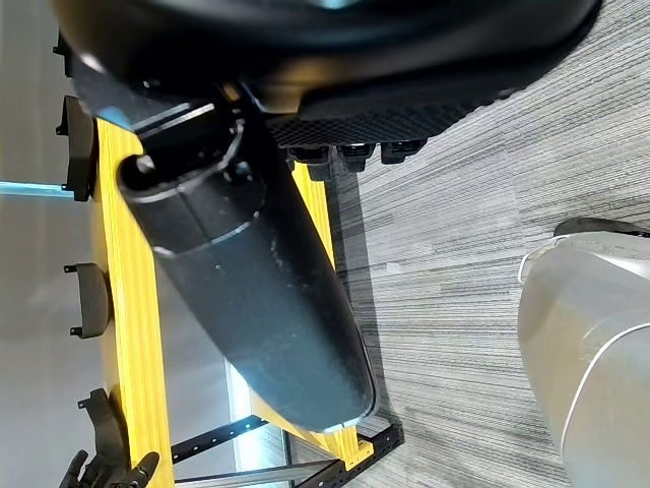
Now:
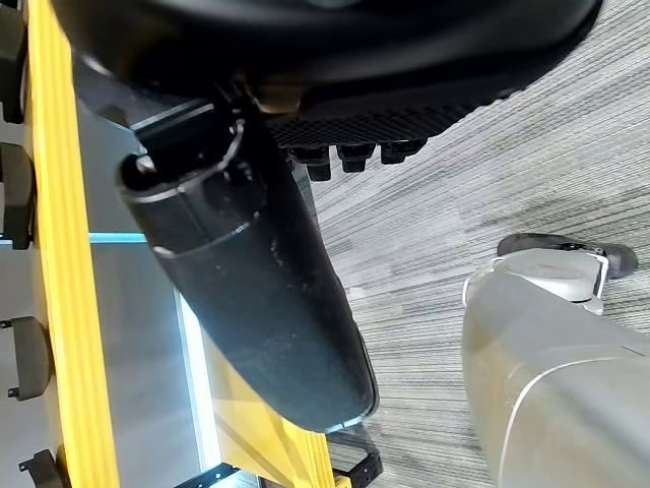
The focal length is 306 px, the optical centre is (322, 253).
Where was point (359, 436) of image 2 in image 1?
[383, 407]
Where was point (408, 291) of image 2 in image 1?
[449, 270]
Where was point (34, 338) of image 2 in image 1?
[95, 283]
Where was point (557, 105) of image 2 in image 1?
[642, 77]
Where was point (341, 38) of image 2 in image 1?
on the gripper
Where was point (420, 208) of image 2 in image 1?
[472, 185]
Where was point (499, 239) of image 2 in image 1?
[557, 222]
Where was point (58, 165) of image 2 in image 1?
hidden
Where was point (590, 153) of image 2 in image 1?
out of view
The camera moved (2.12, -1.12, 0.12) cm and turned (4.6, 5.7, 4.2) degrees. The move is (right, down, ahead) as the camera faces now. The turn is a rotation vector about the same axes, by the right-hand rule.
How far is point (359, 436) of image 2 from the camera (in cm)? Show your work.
Match in image 1: (383, 407)
Lens distortion: small
With the camera's turn undone = (383, 407) rotated by (-4.6, -5.7, -4.2) degrees = (366, 432)
Disparity in x = 366 - 359 = 7 px, too small to triangulate
Estimated depth ≈ 82.9 cm
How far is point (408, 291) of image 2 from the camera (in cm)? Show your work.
Match in image 1: (449, 270)
Lens distortion: small
With the camera's turn undone = (449, 270) rotated by (-4.6, -5.7, -4.2) degrees = (417, 286)
Disparity in x = 417 - 408 = 9 px, too small to triangulate
Estimated depth ≈ 72.3 cm
